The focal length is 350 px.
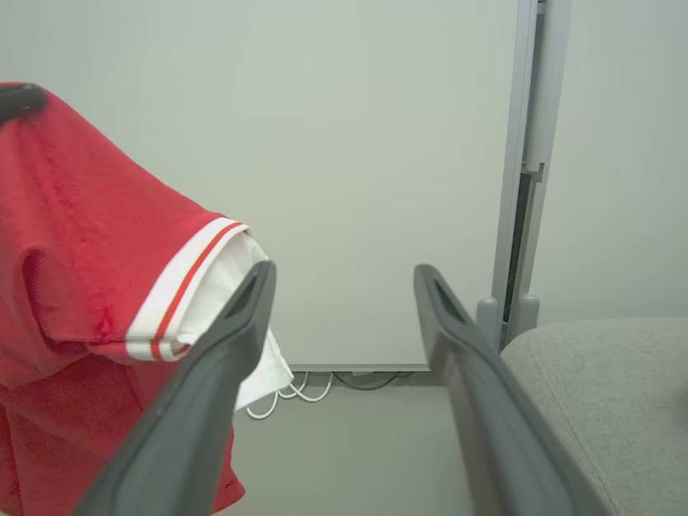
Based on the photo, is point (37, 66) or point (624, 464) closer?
point (624, 464)

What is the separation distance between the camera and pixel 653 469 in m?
0.238

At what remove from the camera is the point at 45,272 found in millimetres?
141

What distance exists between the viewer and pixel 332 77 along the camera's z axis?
56.9 cm

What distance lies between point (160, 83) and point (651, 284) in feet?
3.239

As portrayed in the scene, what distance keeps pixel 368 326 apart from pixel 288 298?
17.8 centimetres

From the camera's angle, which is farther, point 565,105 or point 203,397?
point 565,105

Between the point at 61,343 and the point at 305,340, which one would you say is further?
the point at 305,340

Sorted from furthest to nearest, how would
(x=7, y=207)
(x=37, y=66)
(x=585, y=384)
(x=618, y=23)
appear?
(x=37, y=66), (x=618, y=23), (x=585, y=384), (x=7, y=207)

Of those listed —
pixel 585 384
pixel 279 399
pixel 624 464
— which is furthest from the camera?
pixel 279 399

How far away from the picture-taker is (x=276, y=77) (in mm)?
575

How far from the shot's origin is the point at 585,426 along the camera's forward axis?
0.955 ft

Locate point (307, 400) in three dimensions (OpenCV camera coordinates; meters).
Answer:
(-0.083, 0.325, 0.800)

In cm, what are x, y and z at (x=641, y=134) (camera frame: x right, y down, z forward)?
(50.2, -20.9, 56.7)

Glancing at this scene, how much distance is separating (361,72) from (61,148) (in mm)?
503

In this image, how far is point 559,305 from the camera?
2.311 feet

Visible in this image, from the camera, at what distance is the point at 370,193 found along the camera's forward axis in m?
0.637

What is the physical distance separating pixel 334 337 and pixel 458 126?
18.90 inches

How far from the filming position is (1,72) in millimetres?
601

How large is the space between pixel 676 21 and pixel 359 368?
830 millimetres

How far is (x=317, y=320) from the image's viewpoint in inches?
29.40

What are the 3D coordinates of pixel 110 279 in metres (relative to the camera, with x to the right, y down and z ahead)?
(-0.102, 0.009, 0.152)

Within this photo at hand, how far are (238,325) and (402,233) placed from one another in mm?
597
